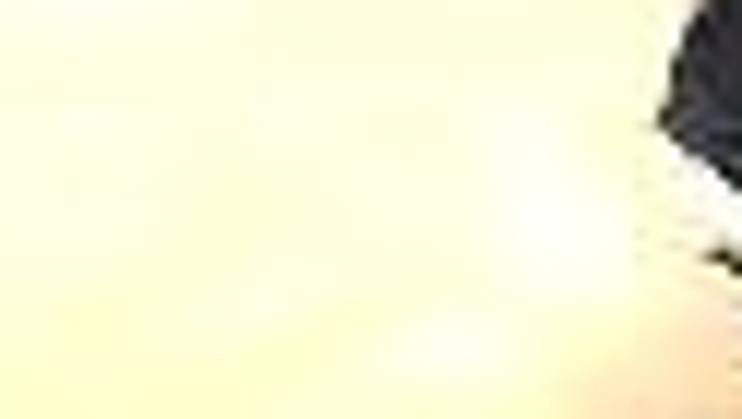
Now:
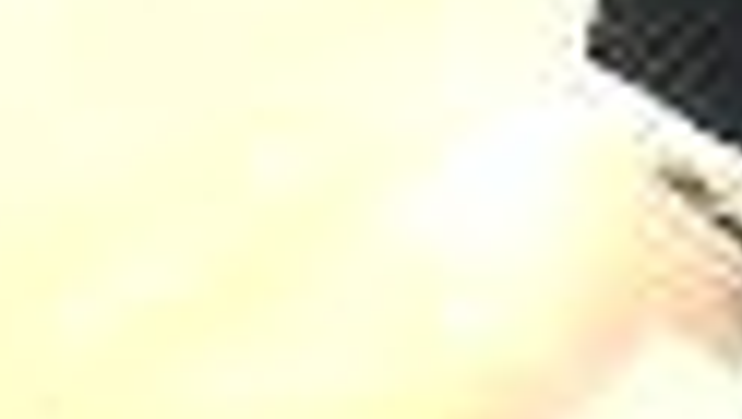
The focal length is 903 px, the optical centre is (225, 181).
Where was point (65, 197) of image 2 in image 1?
[239, 188]
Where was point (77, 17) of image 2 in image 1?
[274, 19]
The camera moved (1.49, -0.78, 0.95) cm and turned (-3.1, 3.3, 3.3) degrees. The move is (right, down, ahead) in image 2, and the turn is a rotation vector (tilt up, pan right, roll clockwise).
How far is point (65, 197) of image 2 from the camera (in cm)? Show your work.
Match in image 1: (239, 188)
Lens distortion: small
Without the rotation = (239, 188) rotated by (3.1, -3.3, -3.3) degrees = (186, 140)
Parallax in x = 186 − 65 = 121 px
Pixels from centre = 186 − 225 = -39 px
Depth = (focal length × move right − pixels from centre × move ahead) / parallax = (903 × 1.49 − (-39) × 0.95) / 121 = (1345.47 − (-37.05)) / 121 = 1382.52 / 121 = 11.4 cm
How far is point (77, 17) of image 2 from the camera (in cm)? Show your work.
Match in image 1: (274, 19)
Lens distortion: small
Without the rotation = (274, 19) rotated by (3.1, -3.3, -3.3) degrees = (211, -33)
Parallax in x = 211 − 77 = 134 px
Pixels from centre = 211 − 225 = -14 px
Depth = (focal length × move right − pixels from centre × move ahead) / parallax = (903 × 1.49 − (-14) × 0.95) / 134 = (1345.47 − (-13.3)) / 134 = 1358.77 / 134 = 10.1 cm
